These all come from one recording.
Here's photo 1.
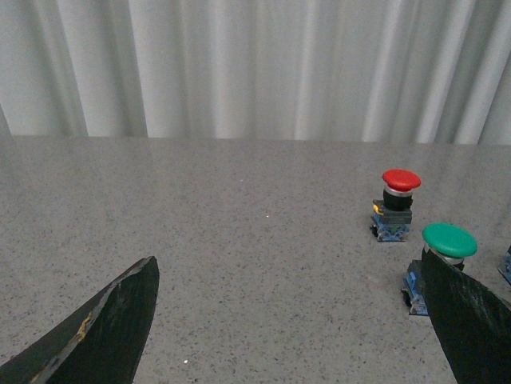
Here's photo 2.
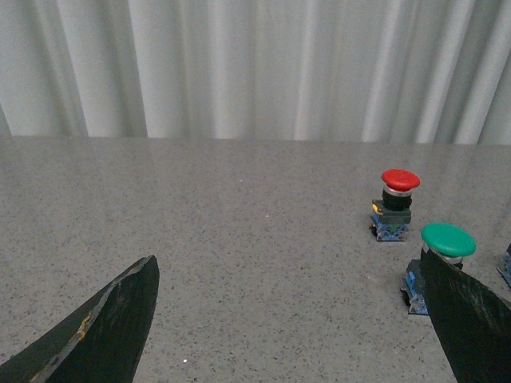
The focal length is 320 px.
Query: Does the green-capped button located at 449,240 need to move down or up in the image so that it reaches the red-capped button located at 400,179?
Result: up
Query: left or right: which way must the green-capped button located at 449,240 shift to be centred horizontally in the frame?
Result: left
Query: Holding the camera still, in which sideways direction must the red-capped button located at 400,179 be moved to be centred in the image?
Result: left
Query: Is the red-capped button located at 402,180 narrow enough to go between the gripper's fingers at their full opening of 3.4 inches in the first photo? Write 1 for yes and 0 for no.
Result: 1
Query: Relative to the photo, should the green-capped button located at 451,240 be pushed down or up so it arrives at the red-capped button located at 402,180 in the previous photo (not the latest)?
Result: up
